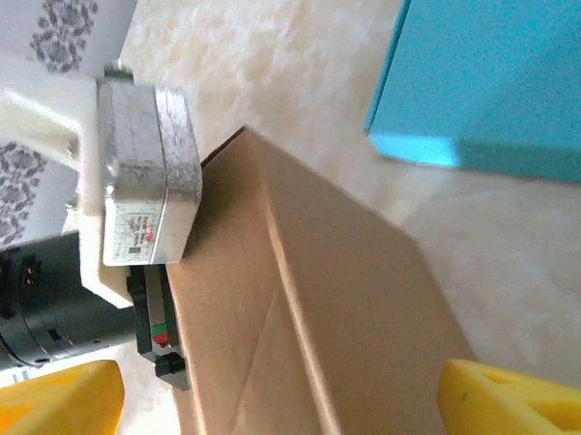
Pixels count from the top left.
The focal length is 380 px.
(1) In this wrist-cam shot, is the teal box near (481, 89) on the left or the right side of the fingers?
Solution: right
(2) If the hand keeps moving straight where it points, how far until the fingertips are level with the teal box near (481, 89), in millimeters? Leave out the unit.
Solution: 136
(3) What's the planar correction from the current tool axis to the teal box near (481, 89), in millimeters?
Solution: right by 103, up by 56
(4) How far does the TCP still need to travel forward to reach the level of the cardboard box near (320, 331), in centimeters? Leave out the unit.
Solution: 0.7
